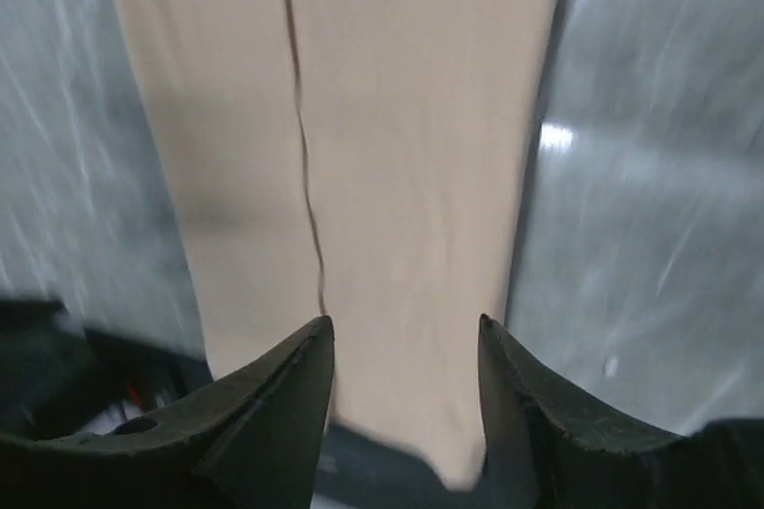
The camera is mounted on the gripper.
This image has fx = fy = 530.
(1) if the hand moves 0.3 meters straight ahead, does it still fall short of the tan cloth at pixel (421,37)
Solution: No
